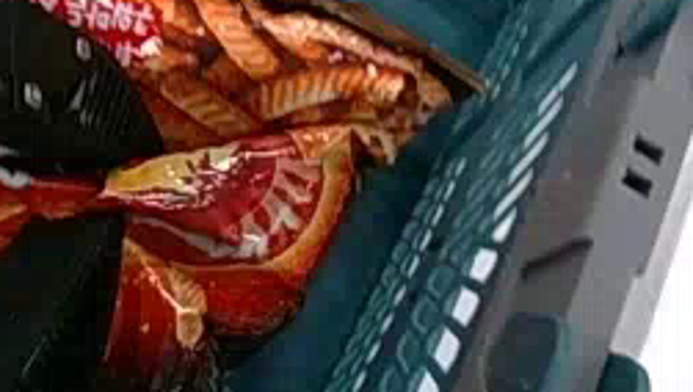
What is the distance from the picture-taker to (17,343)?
0.118m

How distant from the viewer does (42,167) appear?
0.178 m

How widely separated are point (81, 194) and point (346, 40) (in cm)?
9.6

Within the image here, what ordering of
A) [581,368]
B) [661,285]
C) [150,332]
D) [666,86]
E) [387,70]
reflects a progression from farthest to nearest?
[661,285] → [387,70] → [150,332] → [666,86] → [581,368]

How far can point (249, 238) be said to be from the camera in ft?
0.673

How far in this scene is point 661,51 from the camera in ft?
0.480

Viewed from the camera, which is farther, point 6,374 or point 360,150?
point 360,150

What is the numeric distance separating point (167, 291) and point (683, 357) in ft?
0.704

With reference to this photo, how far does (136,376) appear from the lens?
169 millimetres

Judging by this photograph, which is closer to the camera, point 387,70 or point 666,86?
point 666,86

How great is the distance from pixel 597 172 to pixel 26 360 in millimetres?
124

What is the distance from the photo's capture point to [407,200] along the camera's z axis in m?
0.270

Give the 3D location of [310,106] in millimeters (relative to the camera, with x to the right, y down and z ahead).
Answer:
(-12, -30, 208)

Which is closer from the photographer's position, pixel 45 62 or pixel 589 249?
pixel 589 249

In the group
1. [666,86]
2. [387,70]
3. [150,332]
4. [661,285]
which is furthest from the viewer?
[661,285]

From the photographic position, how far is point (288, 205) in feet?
0.687

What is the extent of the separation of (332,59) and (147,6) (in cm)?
6.1

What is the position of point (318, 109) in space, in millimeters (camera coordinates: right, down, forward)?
(-9, -29, 208)

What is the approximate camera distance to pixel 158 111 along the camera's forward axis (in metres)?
0.209

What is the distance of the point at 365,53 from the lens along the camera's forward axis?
199 mm

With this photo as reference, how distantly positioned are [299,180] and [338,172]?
0.014m

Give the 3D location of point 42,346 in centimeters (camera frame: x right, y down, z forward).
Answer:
(-6.2, 3.1, 11.9)

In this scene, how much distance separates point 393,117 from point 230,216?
65mm
